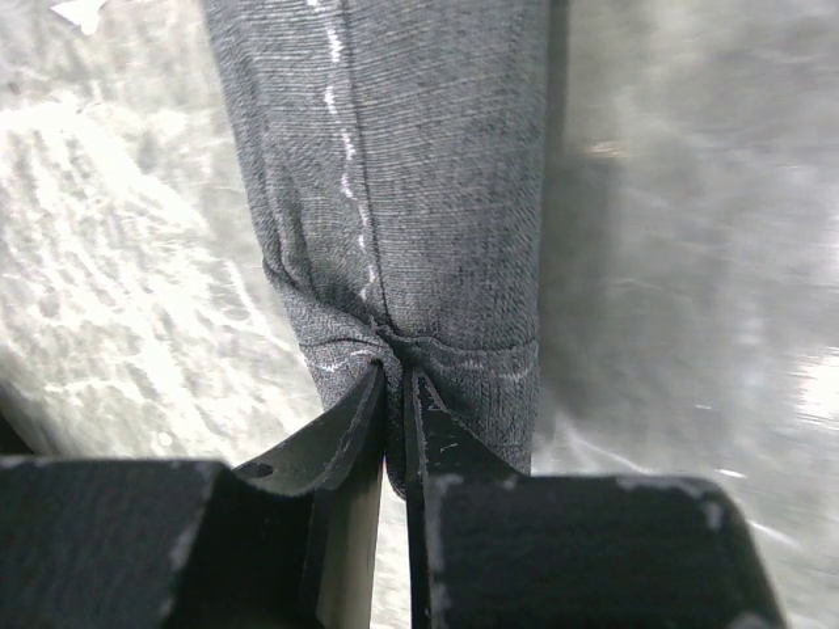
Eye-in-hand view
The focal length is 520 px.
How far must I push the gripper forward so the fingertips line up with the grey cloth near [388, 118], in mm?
Approx. 32 mm.
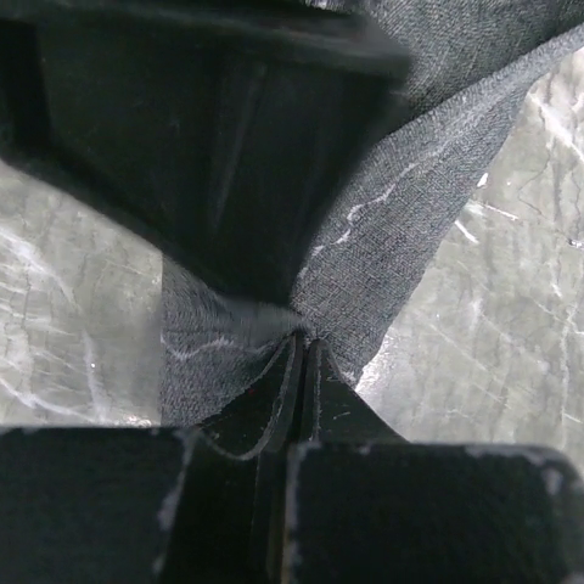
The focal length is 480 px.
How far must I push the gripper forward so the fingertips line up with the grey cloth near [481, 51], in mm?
Approx. 84 mm.
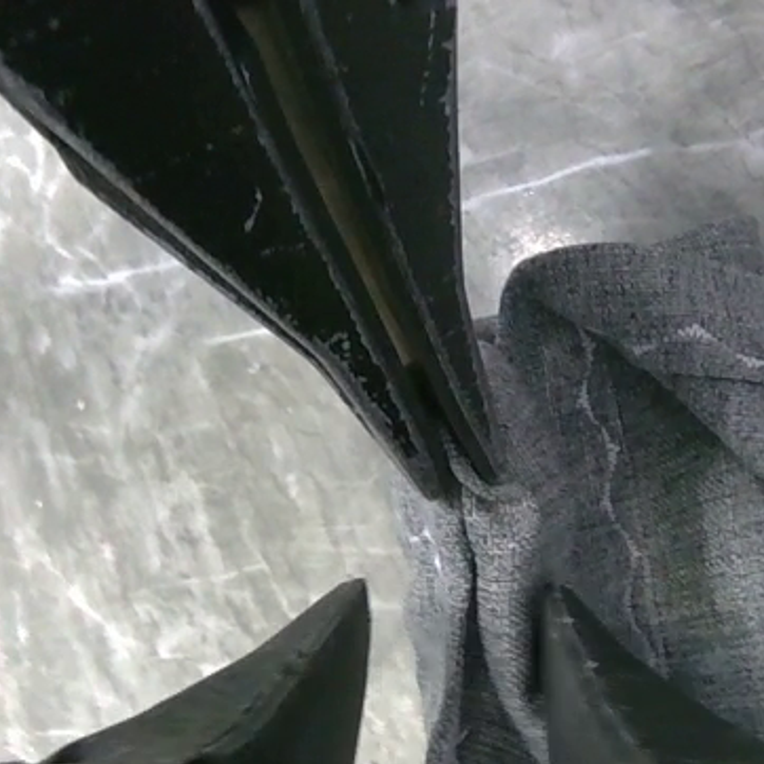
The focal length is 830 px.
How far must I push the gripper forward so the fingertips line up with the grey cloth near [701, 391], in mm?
Approx. 34 mm.
